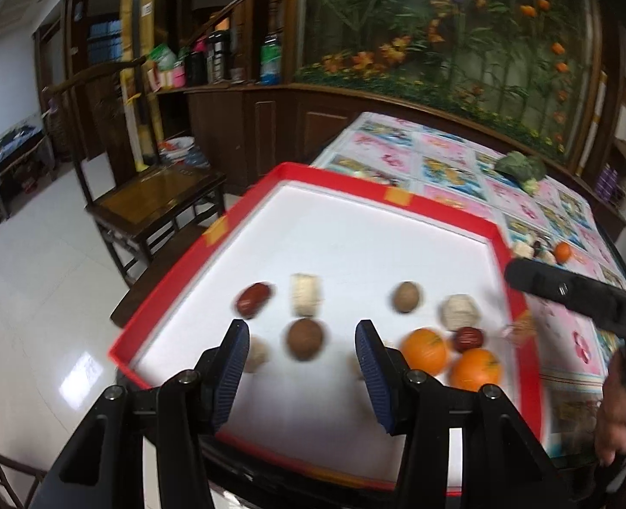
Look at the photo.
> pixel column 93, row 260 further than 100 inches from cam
no
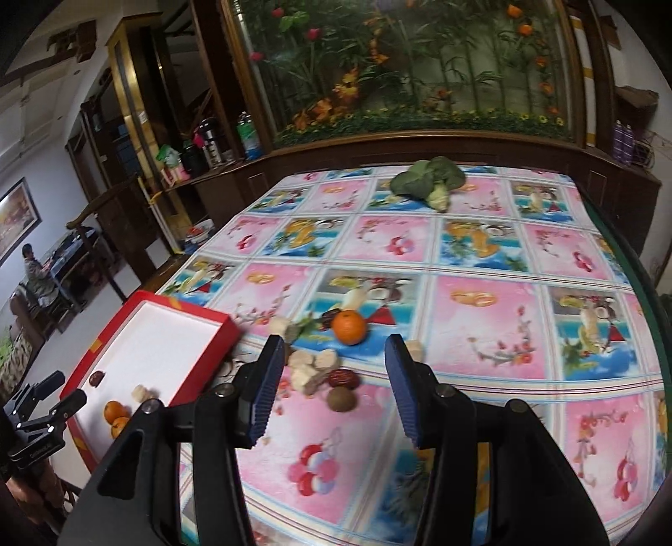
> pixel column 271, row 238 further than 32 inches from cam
no
